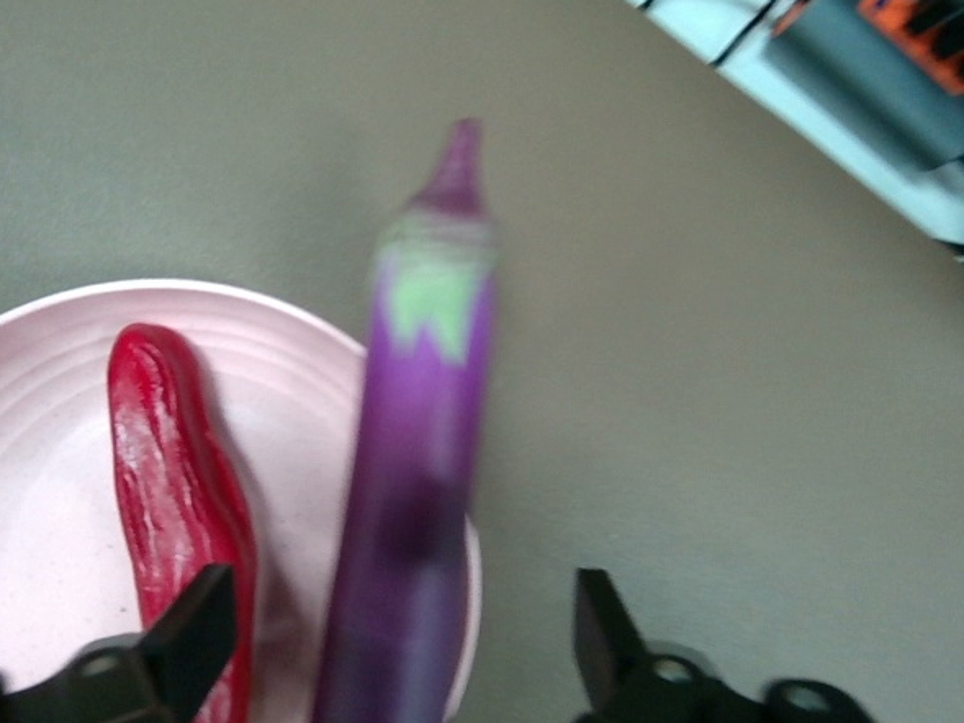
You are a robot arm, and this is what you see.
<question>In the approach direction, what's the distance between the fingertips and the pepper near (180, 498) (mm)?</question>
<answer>23 mm or so.</answer>
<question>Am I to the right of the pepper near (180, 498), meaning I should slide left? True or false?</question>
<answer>true</answer>
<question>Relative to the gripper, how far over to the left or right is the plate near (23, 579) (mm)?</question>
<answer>Close to 126 mm to the left.</answer>
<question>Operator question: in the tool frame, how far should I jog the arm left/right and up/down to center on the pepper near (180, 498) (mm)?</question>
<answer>You'd move 67 mm to the left and 23 mm up.</answer>
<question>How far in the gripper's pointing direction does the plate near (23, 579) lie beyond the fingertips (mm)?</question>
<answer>About 38 mm.</answer>
